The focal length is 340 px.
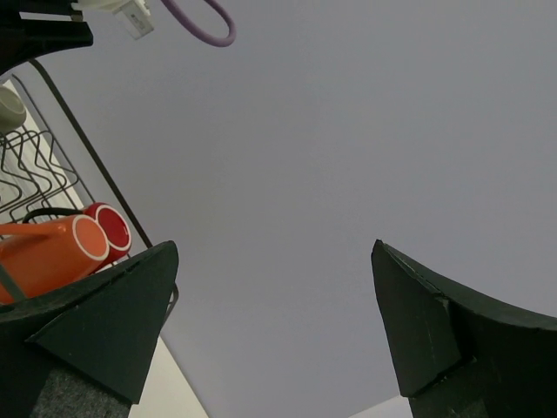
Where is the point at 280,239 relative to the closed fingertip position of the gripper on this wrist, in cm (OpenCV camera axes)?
(-0.4, 4.0, 46.8)

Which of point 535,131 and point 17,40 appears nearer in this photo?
point 17,40

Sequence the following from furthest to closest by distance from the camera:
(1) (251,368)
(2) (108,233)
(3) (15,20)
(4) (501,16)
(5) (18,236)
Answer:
1. (1) (251,368)
2. (4) (501,16)
3. (2) (108,233)
4. (5) (18,236)
5. (3) (15,20)

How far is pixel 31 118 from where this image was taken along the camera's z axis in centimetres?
58.8

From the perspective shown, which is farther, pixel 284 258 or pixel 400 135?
pixel 284 258

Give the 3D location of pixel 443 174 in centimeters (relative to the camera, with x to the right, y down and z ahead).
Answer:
(27.2, -5.6, 58.7)

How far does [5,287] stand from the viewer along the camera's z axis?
280mm

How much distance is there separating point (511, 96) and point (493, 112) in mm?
38

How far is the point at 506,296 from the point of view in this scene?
0.619 meters

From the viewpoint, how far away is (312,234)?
61.4cm

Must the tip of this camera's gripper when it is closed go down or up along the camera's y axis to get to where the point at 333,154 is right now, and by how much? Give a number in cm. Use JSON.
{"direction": "up", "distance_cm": 10.9}

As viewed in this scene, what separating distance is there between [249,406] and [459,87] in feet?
2.305

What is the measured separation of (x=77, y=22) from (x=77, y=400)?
13.07 inches

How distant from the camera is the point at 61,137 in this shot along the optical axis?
0.601 metres

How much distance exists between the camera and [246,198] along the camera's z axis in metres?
0.607

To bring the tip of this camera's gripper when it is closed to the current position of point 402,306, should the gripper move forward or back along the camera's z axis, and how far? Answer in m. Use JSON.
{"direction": "back", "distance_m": 0.039}

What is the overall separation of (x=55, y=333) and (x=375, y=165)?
563 mm

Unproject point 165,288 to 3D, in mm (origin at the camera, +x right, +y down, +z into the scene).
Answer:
(-48, 33, 137)

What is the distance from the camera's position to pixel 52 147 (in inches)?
23.10

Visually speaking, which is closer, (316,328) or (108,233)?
(108,233)

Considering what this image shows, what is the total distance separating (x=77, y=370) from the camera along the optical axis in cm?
8.0

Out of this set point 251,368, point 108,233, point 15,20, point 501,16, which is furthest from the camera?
point 251,368

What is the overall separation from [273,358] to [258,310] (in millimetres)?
102

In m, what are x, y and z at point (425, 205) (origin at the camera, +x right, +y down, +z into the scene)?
(0.244, -0.002, 0.597)

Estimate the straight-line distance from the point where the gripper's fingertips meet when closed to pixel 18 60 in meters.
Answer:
0.316

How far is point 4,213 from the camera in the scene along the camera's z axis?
44.5 centimetres

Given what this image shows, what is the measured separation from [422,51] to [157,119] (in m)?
0.458
